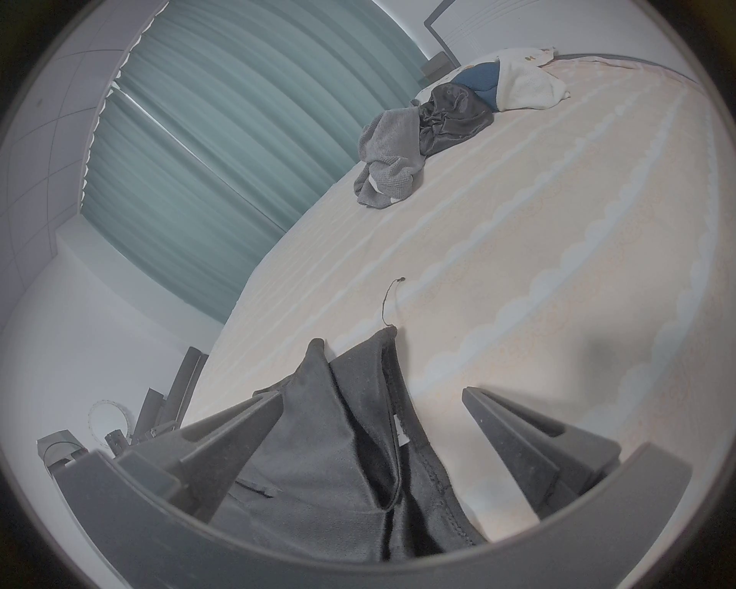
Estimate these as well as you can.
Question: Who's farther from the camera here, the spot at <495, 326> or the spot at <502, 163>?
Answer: the spot at <502, 163>

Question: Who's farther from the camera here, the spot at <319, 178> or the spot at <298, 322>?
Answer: the spot at <319, 178>

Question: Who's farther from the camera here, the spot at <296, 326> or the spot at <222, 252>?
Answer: the spot at <222, 252>

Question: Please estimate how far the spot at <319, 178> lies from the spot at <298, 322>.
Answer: 139.7 centimeters

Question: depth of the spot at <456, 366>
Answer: 11.4 centimeters

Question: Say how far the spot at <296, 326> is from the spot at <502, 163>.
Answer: 35.9 centimeters

